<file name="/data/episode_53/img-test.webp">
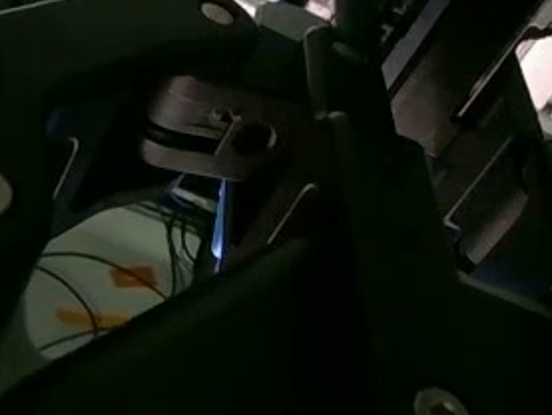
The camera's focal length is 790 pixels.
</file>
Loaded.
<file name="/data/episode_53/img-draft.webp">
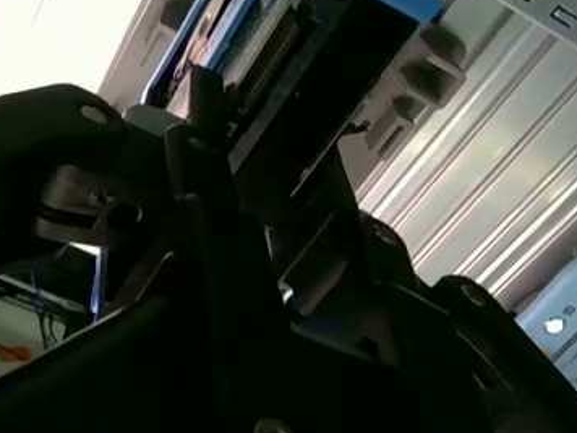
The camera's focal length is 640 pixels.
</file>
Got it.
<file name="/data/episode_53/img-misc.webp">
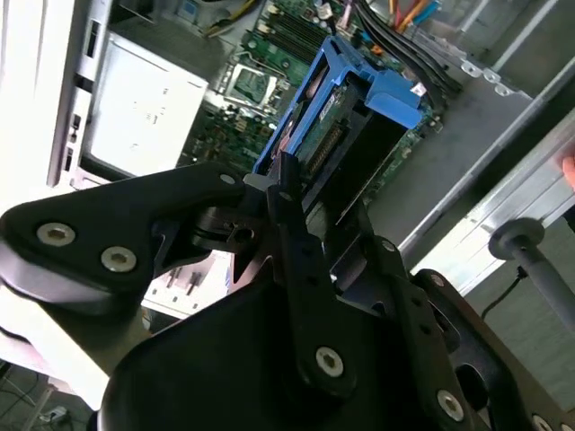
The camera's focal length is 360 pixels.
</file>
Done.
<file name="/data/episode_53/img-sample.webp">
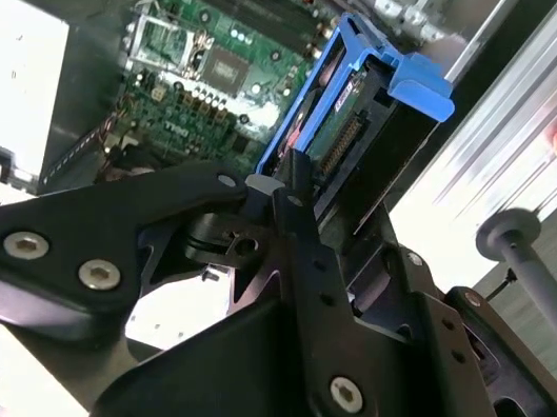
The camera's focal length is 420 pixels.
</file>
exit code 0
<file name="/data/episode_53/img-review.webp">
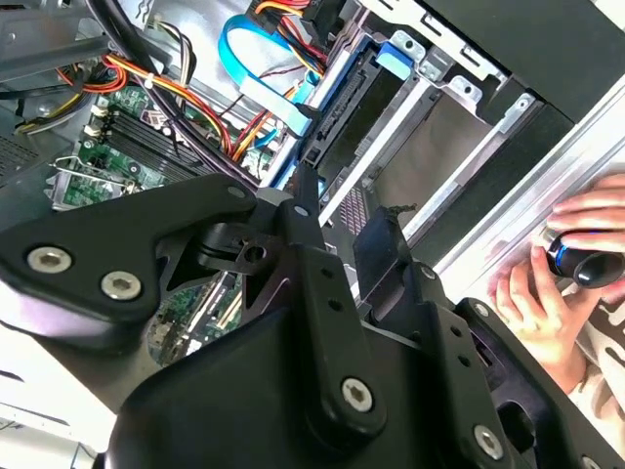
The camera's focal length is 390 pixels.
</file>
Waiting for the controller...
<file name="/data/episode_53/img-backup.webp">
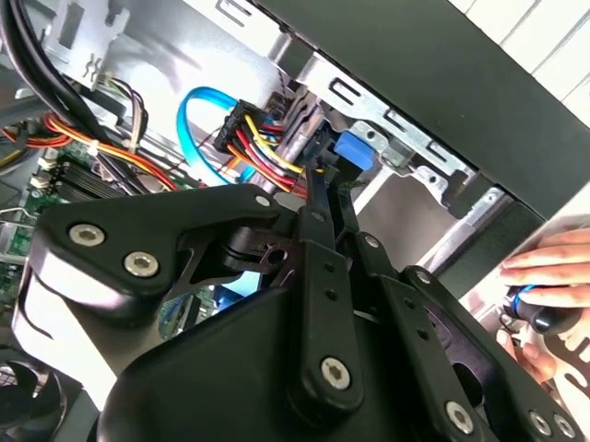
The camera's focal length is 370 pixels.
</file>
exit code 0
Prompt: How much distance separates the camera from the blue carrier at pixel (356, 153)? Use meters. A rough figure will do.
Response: Somewhere near 0.15 meters.

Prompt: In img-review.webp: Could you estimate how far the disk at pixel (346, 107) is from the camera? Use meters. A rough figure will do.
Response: The disk at pixel (346, 107) sits about 0.19 meters away.

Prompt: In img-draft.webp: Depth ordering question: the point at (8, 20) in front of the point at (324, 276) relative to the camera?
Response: Nope.

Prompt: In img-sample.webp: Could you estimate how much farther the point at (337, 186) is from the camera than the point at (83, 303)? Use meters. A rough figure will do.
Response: 0.07 meters, approximately.

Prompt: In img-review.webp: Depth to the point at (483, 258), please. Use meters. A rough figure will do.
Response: Approximately 0.42 meters.

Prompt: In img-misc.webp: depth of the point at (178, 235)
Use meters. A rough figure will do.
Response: 0.10 meters or so.

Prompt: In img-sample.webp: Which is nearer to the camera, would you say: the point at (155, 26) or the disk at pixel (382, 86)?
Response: Should be the disk at pixel (382, 86).

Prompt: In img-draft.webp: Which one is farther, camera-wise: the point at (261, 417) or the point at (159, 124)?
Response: The farther one is the point at (159, 124).

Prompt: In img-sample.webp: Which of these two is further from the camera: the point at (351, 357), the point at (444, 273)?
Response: The point at (444, 273) is further.

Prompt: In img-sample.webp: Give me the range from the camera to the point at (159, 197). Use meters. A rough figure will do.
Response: The point at (159, 197) sits about 0.09 meters away.

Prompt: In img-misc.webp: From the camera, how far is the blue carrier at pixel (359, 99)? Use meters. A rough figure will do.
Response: It's about 0.12 meters away.

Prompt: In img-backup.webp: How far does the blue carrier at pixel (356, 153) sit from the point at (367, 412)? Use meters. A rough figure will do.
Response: roughly 0.11 meters

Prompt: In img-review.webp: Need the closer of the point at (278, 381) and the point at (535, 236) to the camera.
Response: Pretty sure it's the point at (278, 381).

